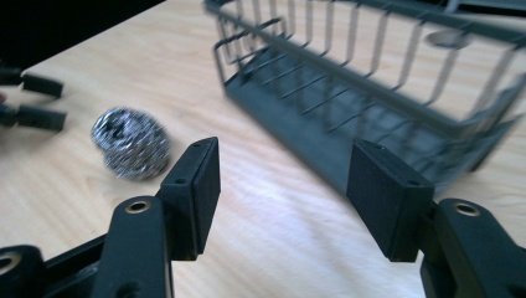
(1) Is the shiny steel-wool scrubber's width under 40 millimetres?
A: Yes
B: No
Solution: B
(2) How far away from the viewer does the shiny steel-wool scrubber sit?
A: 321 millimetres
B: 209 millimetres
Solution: B
